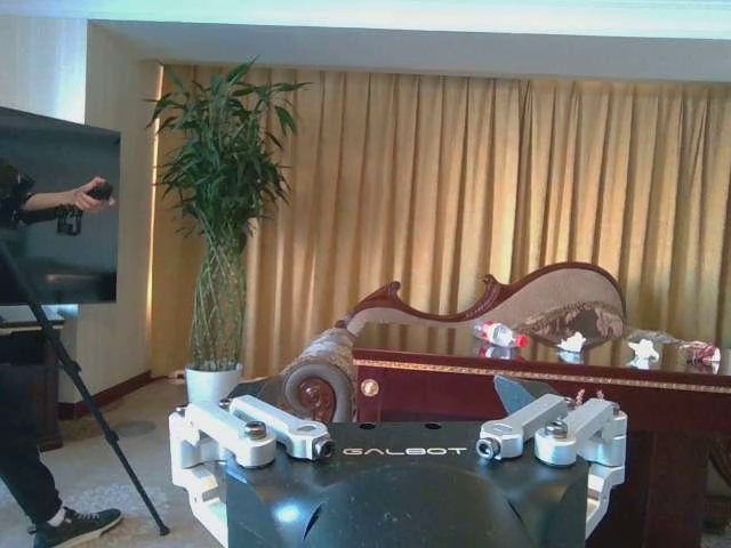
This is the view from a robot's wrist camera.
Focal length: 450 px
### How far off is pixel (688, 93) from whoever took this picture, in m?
3.138 m, roughly.

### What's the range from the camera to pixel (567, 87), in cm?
317.8 cm from the camera.

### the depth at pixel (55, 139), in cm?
It's 225.0 cm away.

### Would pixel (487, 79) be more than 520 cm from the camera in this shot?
No.

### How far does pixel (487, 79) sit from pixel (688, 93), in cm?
I'd say 140.6 cm.

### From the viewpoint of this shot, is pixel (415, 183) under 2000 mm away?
No.

